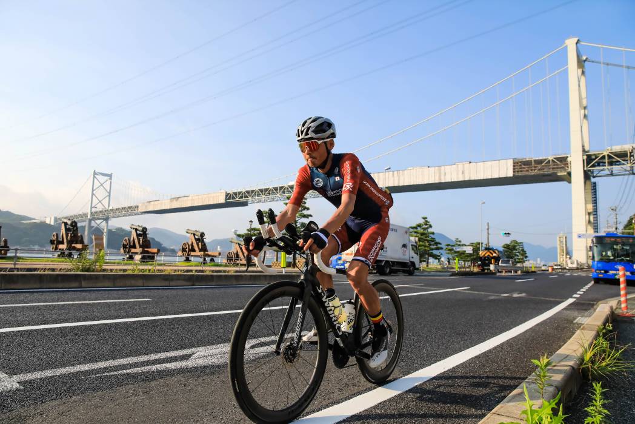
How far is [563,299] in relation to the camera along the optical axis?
1091cm

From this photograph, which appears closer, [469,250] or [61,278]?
[61,278]

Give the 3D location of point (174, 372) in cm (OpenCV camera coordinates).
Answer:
(-110, 124, 313)

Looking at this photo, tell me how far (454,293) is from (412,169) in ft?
214

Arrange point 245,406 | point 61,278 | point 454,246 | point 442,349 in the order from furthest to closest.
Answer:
point 454,246 > point 61,278 > point 442,349 > point 245,406

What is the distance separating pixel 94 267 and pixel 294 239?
11636mm

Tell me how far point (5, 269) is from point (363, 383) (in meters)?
14.2

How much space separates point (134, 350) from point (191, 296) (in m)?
4.45

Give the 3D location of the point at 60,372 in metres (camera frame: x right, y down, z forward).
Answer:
(-1.88, 1.17, 2.96)

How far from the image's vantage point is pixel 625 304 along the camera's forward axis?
8.02 meters

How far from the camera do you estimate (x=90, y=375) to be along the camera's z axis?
9.69 ft

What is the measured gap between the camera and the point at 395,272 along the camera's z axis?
29.5m

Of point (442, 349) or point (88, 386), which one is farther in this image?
point (442, 349)

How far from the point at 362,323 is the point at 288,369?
80 cm

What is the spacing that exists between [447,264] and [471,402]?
55629 millimetres

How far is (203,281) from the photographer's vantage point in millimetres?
12445

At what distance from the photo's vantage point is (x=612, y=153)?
179 ft

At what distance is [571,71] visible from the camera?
54.8 meters

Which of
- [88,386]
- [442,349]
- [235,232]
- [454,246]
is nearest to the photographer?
[88,386]

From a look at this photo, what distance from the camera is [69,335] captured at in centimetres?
415

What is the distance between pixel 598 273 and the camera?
73.5 feet

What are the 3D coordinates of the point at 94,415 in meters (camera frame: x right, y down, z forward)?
(-1.25, 1.14, 2.27)

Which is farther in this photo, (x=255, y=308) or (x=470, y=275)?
(x=470, y=275)
